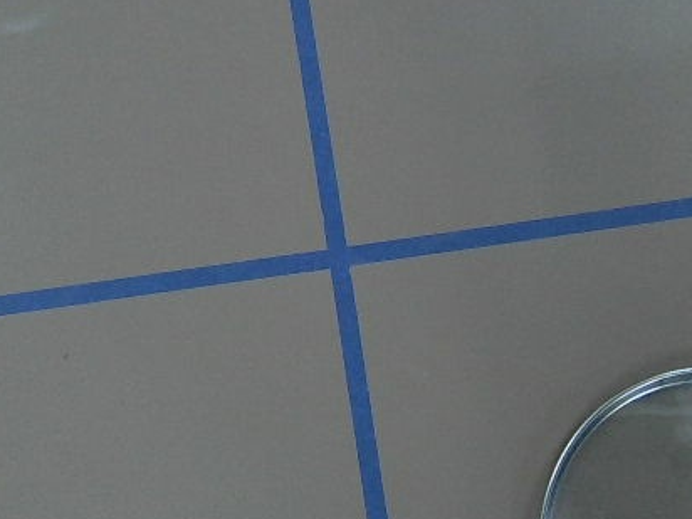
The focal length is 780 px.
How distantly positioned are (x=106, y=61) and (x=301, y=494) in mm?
242

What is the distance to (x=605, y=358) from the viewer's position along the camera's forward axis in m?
0.392

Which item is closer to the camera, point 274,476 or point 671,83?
point 274,476

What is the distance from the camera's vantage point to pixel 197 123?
0.404 meters

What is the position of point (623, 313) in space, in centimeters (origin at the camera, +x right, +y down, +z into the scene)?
(14.2, 2.7, 39.6)

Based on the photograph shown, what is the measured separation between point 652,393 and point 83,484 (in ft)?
0.935

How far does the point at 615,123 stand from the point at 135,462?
0.299 meters

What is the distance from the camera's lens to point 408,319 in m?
0.393

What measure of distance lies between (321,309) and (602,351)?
14.4 cm

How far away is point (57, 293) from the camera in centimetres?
39.1

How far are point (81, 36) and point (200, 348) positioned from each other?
0.570ft

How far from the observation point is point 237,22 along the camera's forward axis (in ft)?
1.350

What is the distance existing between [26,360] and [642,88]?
0.345 metres

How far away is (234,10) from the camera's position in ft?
1.353

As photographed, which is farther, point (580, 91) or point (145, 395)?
point (580, 91)

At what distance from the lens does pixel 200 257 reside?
1.295 feet

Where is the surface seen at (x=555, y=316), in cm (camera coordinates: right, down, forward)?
(10.6, 2.9, 39.5)

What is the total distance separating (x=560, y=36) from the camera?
414 millimetres

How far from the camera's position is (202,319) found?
15.38 inches

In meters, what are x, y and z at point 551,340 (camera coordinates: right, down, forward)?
(0.104, 0.041, 0.393)
